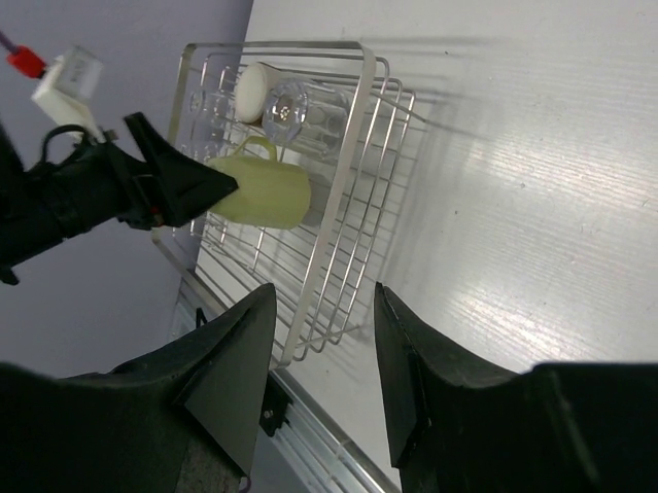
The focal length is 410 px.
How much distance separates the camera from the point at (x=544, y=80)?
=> I'd say 0.317 metres.
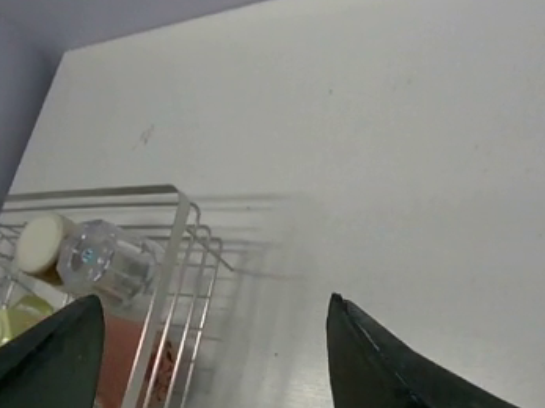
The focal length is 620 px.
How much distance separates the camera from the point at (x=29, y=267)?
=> I'd say 0.572 metres.
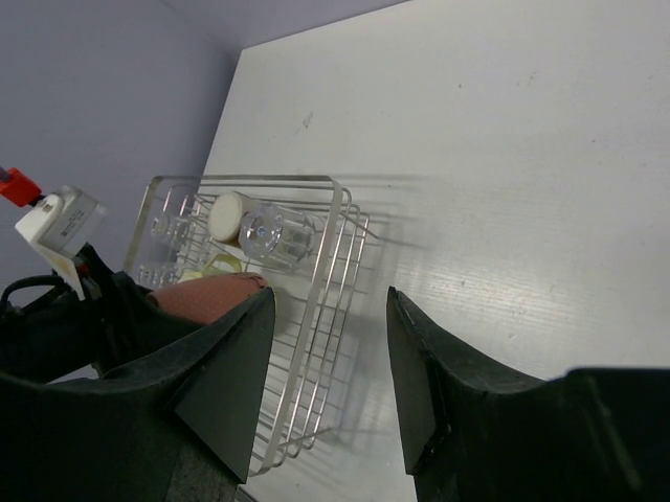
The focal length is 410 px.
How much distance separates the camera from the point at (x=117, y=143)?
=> I'd say 0.696 metres.
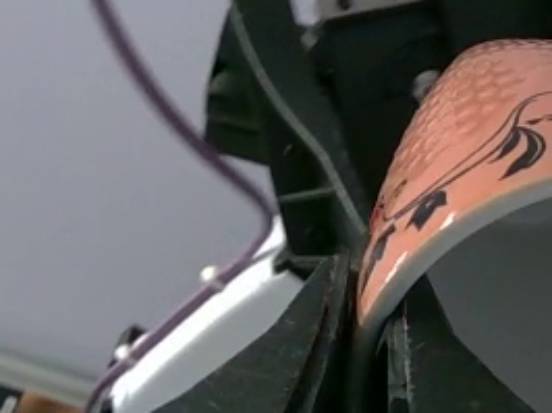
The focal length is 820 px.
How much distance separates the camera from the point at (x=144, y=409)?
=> I'd say 0.523 metres.
